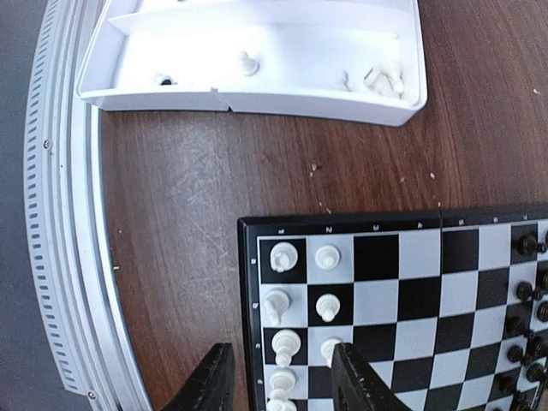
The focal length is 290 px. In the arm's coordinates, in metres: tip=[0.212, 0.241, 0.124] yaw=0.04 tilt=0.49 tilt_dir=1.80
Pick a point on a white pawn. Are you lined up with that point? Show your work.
White pawn: pixel (328, 304)
Going straight down, the gripper lands at: (297, 293)
Gap right in the image ≈ 0.021 m
Gap up in the image ≈ -0.006 m
Image right, in the arm's axes = (cos(yaw), sin(yaw)) = (cos(0.04), sin(0.04)) = (0.999, 0.040)
Image up, in the arm's axes = (-sin(yaw), cos(yaw)) = (-0.040, 0.999)
Move = gap right × image right + gap up × image up = 0.021 × (0.999, 0.040) + (-0.006) × (-0.040, 0.999) = (0.021, -0.005) m
Goal = tip + move = (0.212, 0.241) + (0.021, -0.005) = (0.233, 0.236) m
Length of the move = √(0.021² + (-0.005)²) = 0.022 m
Lined up (within 0.02 m)? 0.022 ≥ 0.02, so no
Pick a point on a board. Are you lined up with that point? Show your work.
Board: pixel (423, 282)
Going straight down, the gripper lands at: (297, 293)
Gap right in the image ≈ 0.088 m
Gap up in the image ≈ 0.003 m
Image right, in the arm's axes = (cos(yaw), sin(yaw)) = (cos(0.04), sin(0.04)) = (0.999, 0.040)
Image up, in the arm's axes = (-sin(yaw), cos(yaw)) = (-0.040, 0.999)
Move = gap right × image right + gap up × image up = 0.088 × (0.999, 0.040) + 0.003 × (-0.040, 0.999) = (0.088, 0.007) m
Goal = tip + move = (0.212, 0.241) + (0.088, 0.007) = (0.300, 0.248) m
Length of the move = √(0.088² + 0.007²) = 0.088 m
Lined up (within 0.02 m)? 0.088 ≥ 0.02, so no
